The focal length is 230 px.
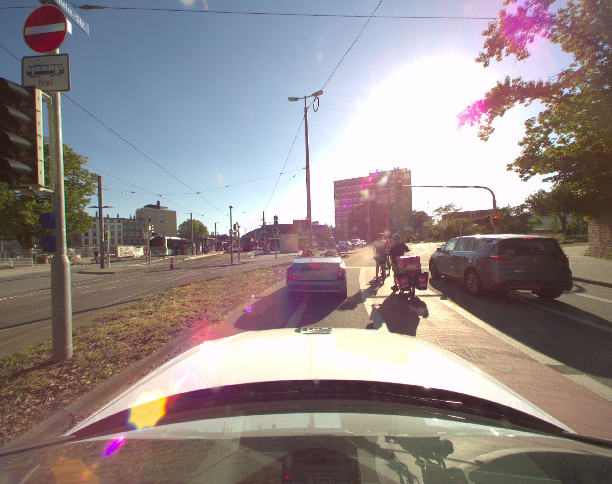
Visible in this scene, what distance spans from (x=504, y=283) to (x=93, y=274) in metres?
21.0

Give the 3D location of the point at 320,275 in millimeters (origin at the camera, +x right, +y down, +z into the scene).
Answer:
(281, 893, 5963)

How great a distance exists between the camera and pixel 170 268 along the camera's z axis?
57.9ft

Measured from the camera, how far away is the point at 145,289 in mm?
8579

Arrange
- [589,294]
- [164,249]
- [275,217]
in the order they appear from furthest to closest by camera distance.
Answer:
[164,249] > [275,217] > [589,294]

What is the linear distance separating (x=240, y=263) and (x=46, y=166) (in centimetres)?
1642

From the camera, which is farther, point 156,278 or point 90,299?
point 156,278

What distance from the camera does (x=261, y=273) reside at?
401 inches

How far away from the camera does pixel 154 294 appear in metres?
7.52

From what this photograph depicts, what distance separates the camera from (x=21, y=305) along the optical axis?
266 inches

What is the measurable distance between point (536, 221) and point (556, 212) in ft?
277

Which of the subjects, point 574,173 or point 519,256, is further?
point 574,173

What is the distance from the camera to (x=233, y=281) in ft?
27.5

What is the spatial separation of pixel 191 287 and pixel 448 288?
823 cm

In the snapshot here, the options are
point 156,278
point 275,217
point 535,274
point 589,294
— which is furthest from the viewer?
point 275,217

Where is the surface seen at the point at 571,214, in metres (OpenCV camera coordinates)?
(16.32, -1.59, 14.30)

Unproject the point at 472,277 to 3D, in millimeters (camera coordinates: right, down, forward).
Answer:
(4441, 1004, 6281)

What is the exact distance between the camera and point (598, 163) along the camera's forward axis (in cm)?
1150

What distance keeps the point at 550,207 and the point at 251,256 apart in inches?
1017

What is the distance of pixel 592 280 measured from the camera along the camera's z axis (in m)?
7.70

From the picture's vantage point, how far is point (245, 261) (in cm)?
2114

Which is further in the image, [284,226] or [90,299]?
[284,226]

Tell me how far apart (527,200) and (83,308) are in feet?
211
